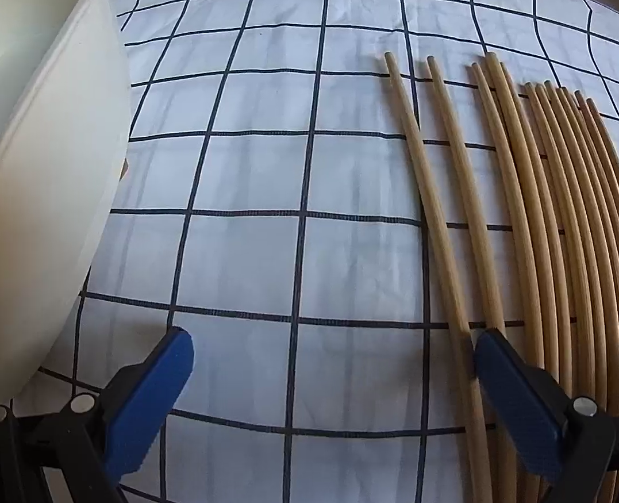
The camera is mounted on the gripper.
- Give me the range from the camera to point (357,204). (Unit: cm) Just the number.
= 13.4
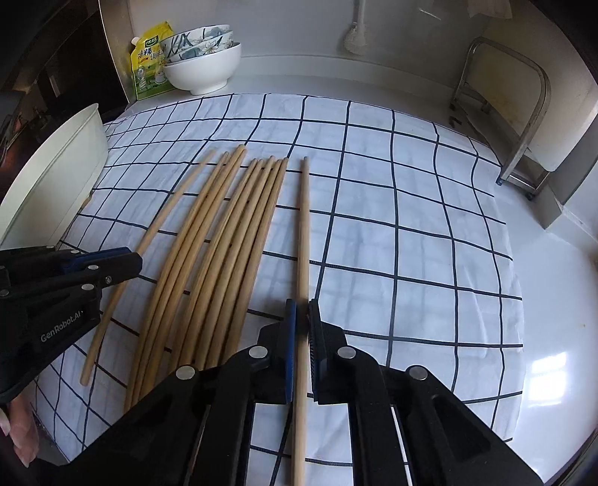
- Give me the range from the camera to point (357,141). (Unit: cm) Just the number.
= 20.3
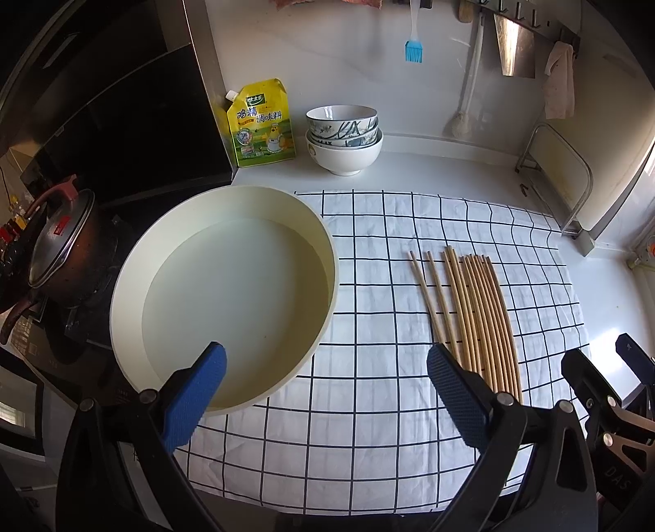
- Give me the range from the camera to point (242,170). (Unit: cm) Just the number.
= 47.6
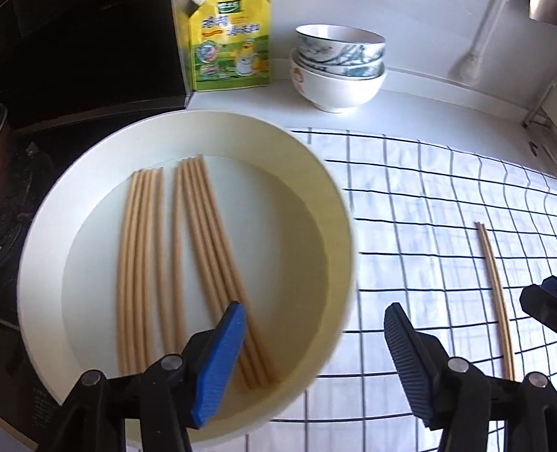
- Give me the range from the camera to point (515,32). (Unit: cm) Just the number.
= 28.8
